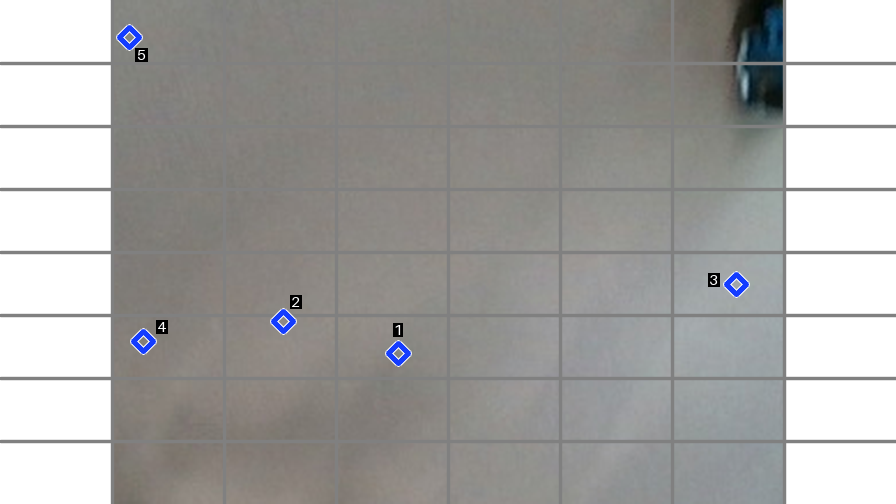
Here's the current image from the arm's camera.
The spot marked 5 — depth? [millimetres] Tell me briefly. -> From the viewpoint of this photo, the spot marked 5 is 191 mm away.
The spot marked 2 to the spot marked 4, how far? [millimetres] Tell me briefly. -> The 3D distance between the spot marked 2 and the spot marked 4 comes to 37 mm.
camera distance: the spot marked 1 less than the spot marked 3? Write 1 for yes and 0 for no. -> 1
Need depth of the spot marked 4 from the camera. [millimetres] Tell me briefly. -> Measured from the camera, the spot marked 4 is 204 mm away.
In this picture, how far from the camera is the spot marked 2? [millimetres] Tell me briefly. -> Looking through the camera, the spot marked 2 is about 226 mm away.
